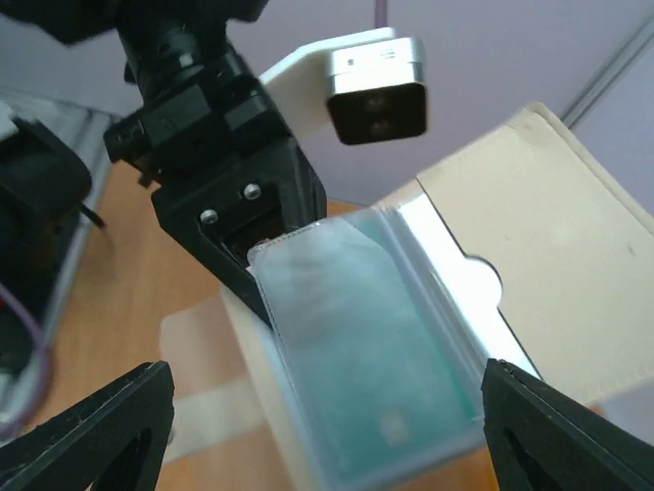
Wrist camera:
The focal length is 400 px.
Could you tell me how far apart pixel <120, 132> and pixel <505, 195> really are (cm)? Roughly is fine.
It's about 15 cm.
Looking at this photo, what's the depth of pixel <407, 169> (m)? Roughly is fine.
0.78 m from the camera.
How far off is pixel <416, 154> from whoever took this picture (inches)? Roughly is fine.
Depth: 30 in.
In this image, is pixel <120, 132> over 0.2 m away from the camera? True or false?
false
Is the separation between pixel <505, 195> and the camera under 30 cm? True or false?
true
